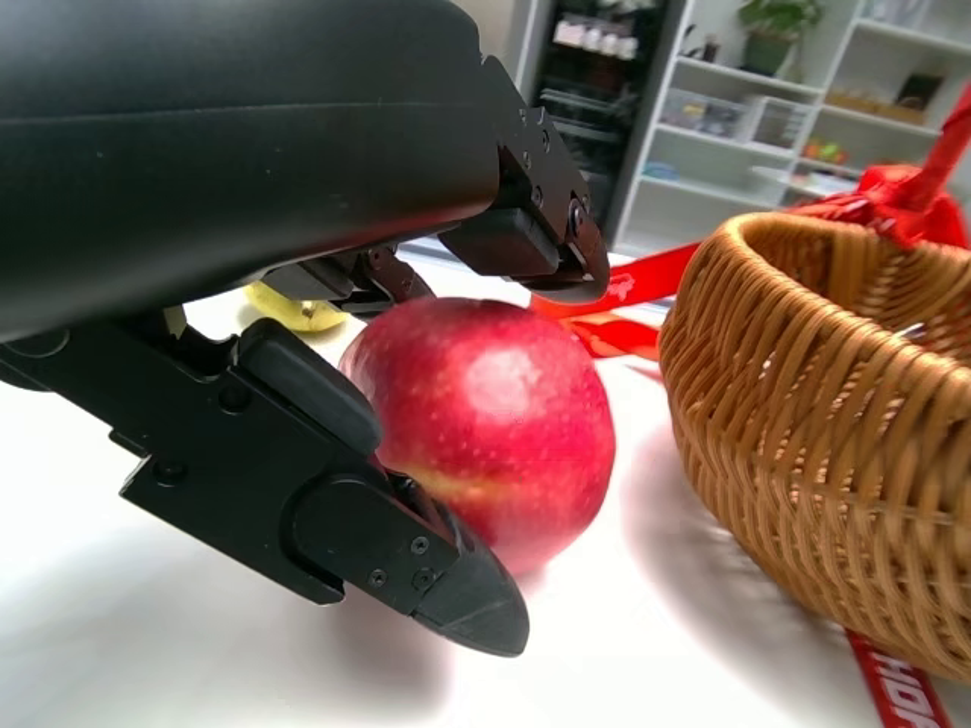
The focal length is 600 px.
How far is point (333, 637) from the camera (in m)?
0.14
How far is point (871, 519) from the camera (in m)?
0.13
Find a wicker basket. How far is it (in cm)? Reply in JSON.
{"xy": [820, 395], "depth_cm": 13.5}
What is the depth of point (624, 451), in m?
0.24
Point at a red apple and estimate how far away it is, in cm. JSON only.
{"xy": [501, 410], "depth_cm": 12.4}
